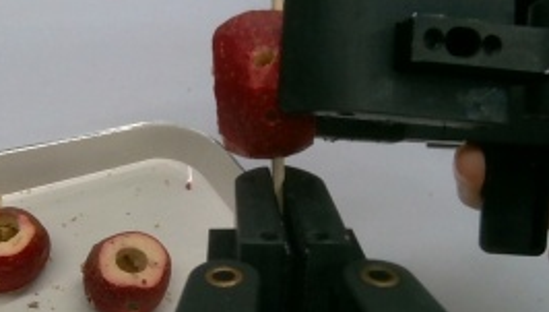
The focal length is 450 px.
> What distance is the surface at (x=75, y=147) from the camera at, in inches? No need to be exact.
roughly 7 in
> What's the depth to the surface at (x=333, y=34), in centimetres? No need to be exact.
roughly 7 cm
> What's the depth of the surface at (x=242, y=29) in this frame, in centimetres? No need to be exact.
roughly 7 cm
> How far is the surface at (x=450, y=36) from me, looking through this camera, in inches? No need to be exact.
roughly 3 in
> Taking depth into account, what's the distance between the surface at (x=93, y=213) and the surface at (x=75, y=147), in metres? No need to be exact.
roughly 0.03 m
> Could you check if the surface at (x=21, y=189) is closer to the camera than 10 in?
yes
